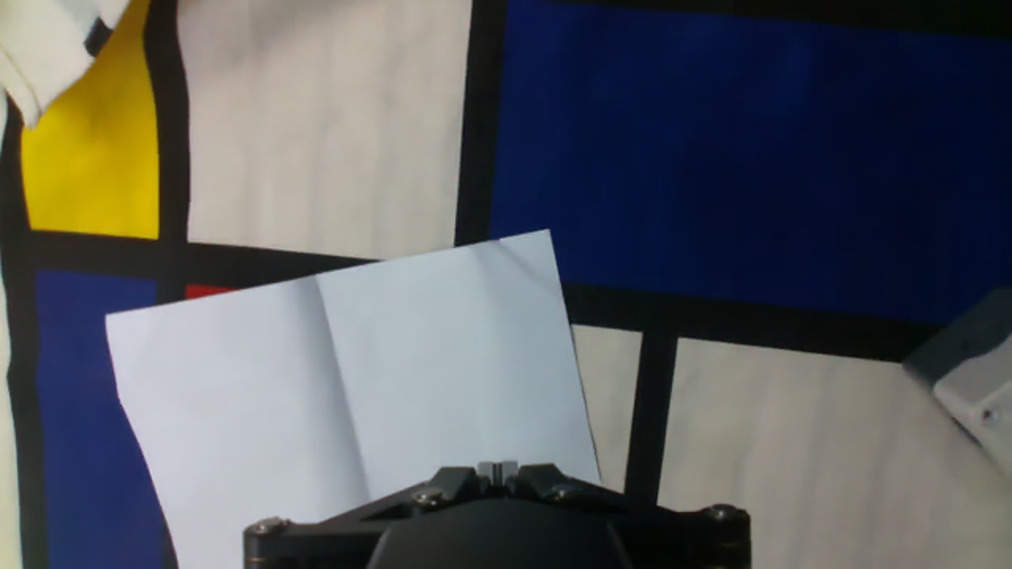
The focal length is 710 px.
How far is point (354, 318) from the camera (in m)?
0.44
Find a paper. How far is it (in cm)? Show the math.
Position in the image: (318, 386)
Edges: (142, 446), (575, 362)
Size in the image = √((575 − 142)² + (446 − 362)²) = 441 px
True size ≈ 29.0 cm
Depth = focal length × true size / size in the image = 710 × 29.0 / 441 = 46.7 cm
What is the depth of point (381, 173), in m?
0.42
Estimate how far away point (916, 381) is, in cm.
41.5
